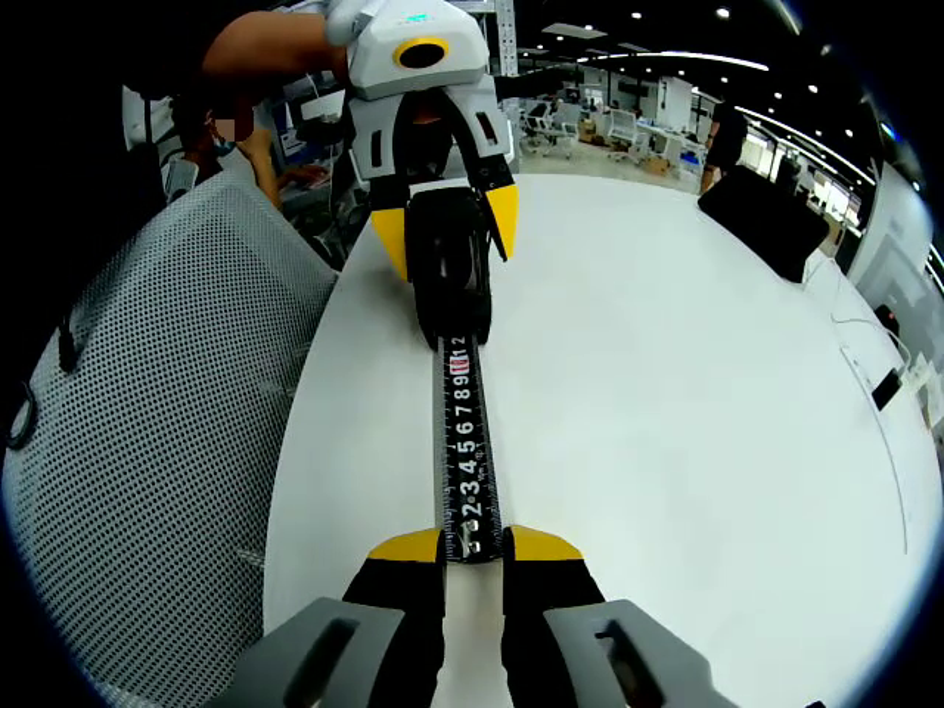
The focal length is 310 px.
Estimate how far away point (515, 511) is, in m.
0.128
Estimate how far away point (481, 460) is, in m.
0.135
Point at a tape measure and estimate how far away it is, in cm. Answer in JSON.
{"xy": [469, 493], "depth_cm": 12.5}
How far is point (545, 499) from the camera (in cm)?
13.1
